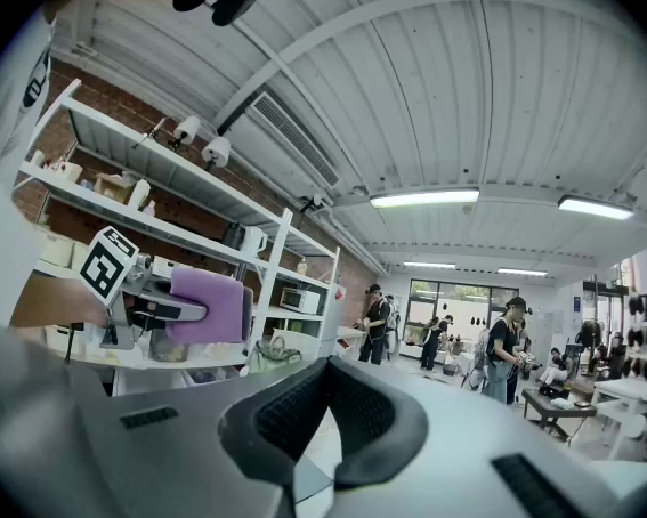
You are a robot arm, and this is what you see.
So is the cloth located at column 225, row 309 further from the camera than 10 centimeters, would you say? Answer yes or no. Yes.
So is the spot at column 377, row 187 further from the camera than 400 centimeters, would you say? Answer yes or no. No.
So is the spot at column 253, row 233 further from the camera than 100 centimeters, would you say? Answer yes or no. Yes.
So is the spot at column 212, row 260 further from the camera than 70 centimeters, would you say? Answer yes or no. Yes.
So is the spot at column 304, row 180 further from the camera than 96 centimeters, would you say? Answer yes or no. Yes.
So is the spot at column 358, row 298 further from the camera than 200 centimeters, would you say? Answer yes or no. Yes.
